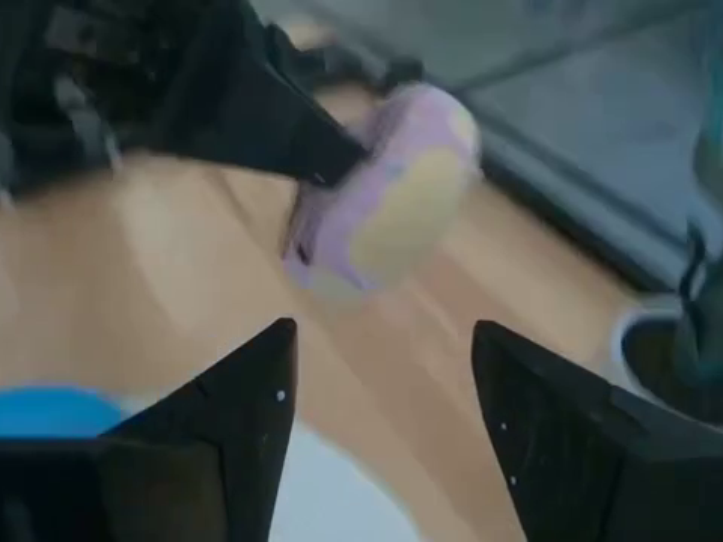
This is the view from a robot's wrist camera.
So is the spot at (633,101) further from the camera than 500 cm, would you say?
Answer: No.
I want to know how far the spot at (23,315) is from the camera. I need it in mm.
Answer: Around 360 mm.
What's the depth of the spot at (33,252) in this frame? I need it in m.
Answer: About 0.400 m.
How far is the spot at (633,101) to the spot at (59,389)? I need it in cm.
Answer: My estimate is 225.4 cm.
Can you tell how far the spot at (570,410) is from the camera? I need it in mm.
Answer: Roughly 70 mm.
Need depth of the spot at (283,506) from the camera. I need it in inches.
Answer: Roughly 11.3 in.
